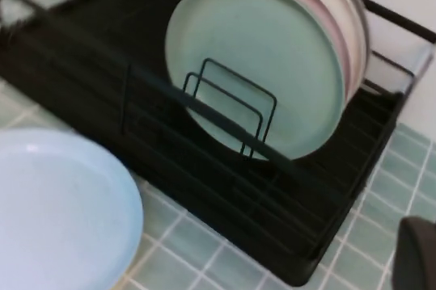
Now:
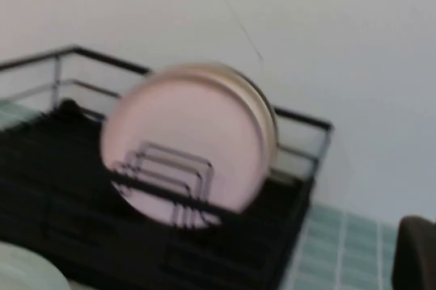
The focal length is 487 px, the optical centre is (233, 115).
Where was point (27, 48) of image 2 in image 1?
out of view
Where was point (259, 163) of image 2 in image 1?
[338, 95]
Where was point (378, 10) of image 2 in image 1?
out of view
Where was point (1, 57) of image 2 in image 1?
out of view
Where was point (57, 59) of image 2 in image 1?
out of view
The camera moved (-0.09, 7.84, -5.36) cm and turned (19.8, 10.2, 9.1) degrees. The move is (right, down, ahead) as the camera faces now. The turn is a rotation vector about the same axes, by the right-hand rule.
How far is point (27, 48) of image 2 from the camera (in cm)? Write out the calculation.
Match in image 1: out of view, so can't triangulate
Depth ≈ 75.0 cm
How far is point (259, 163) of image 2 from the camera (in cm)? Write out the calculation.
Match in image 1: (338, 95)
Lens distortion: small
Corrected for the turn = (338, 95) rotated by (-19.8, -10.2, -9.1) degrees = (261, 256)
Disparity in y = 256 - 163 = 93 px
Pixels from centre = 256 - 115 = 141 px
Depth = (focal length × move down - pixels from centre × move ahead) / disparity = (487 × 7.84 - 141 × (-5.36)) / 93 = (3818.08 - (-755.76)) / 93 = 4573.84 / 93 = 49.2 cm
